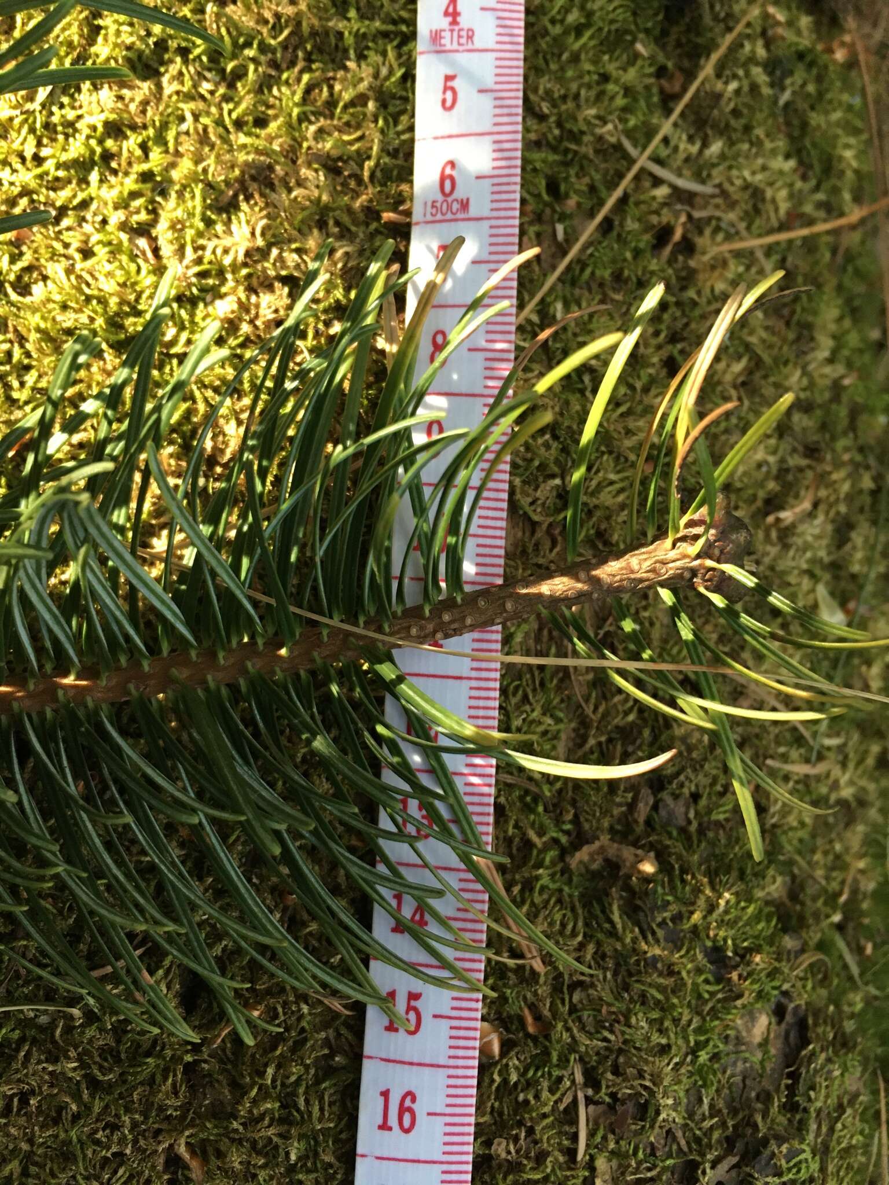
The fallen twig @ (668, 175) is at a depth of 15 centimeters.
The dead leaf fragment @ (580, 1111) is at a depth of 14 centimeters.
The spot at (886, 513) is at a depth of 17 centimeters.
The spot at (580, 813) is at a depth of 14 centimeters.
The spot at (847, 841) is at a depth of 16 centimeters.
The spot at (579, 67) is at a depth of 15 centimeters.
